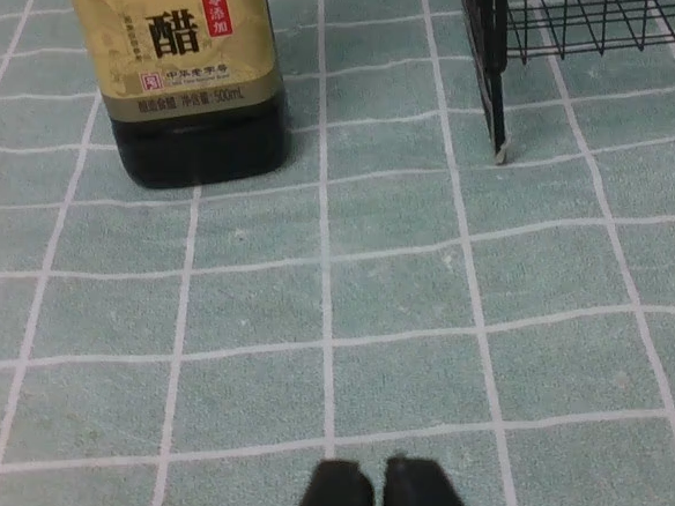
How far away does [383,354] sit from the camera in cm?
31.2

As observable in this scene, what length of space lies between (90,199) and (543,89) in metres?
0.177

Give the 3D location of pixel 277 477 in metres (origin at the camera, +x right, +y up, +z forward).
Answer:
(-0.016, -0.061, 0.282)

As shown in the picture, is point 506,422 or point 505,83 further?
point 505,83

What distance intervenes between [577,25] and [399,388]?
206 millimetres

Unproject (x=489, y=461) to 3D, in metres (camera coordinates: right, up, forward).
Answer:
(0.041, -0.056, 0.278)

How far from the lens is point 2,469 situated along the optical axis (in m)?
0.294

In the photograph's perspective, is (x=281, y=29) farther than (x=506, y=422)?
Yes

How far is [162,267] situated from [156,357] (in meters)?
0.042

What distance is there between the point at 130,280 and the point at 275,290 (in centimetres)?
5.1

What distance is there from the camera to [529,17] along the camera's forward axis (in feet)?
1.454

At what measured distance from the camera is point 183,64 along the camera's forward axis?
35.3cm

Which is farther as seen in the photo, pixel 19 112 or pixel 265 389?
pixel 19 112

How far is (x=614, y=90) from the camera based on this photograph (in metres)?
0.401

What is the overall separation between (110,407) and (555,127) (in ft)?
0.627

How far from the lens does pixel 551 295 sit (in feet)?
1.057

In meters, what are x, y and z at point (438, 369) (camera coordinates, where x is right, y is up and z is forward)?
(0.030, -0.034, 0.305)

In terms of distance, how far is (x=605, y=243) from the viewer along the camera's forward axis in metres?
0.338

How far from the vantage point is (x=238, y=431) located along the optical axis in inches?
11.64

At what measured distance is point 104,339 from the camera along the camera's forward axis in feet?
1.081

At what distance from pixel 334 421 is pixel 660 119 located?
7.00 inches
